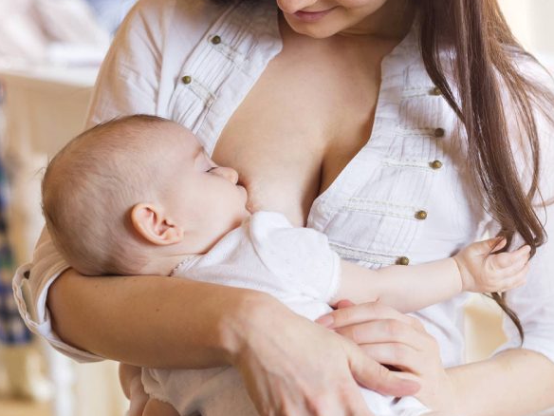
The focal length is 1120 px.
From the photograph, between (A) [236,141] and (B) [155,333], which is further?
(A) [236,141]

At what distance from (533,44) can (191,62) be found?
6.91 feet

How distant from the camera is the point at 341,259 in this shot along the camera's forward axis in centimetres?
120

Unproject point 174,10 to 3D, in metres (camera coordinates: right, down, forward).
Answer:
(-0.12, -0.23, 1.34)

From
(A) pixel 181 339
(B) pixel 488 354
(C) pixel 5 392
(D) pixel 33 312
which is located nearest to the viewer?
(A) pixel 181 339

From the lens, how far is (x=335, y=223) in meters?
1.22

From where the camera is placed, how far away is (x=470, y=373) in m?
1.26

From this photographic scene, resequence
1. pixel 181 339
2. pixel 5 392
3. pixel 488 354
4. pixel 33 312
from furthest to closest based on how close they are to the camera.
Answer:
pixel 5 392
pixel 488 354
pixel 33 312
pixel 181 339

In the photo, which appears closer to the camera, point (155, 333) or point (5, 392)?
point (155, 333)

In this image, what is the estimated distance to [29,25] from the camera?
4665 mm

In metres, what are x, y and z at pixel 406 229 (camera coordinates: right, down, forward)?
(0.14, 0.02, 1.23)

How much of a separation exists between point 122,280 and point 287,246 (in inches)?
7.0

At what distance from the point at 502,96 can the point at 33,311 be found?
0.57 m

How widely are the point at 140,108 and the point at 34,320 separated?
0.87 feet

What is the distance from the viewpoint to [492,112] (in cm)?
119

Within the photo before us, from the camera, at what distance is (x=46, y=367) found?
292 cm

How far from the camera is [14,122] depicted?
275cm

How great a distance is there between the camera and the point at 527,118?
122 centimetres

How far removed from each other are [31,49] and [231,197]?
356 centimetres

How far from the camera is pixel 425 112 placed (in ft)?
4.13

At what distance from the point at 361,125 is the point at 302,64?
0.36 ft

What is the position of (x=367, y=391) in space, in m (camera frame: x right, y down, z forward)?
(0.09, 0.17, 1.05)
